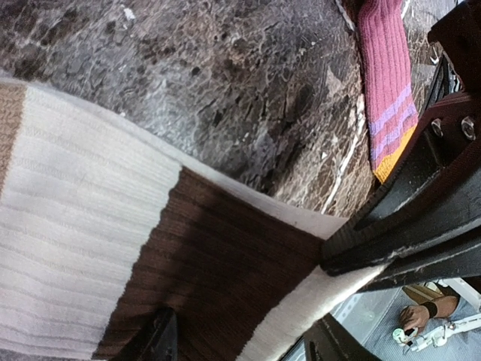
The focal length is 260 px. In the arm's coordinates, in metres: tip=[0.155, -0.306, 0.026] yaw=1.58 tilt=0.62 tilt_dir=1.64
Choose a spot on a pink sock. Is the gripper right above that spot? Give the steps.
Pink sock: at (389, 104)
Where the gripper would land: (211, 287)
Error right in the picture ~ 0.141 m
Error up in the picture ~ 0.073 m
Picture right, in the arm's axes = (cos(yaw), sin(yaw)) = (cos(1.58), sin(1.58)) = (-0.009, 1.000)
Picture up, in the arm's axes = (-sin(yaw), cos(yaw)) = (-1.000, -0.009)
Move = error right * picture right + error up * picture up = 0.141 * (-0.009, 1.000) + 0.073 * (-1.000, -0.009) = (-0.074, 0.140) m
New position = tip + move = (0.155, -0.306) + (-0.074, 0.140) = (0.081, -0.166) m
Distance to move = sqrt((-0.074)**2 + 0.140**2) = 0.158 m
Lined up (within 0.02 m)? 0.158 >= 0.02, so no
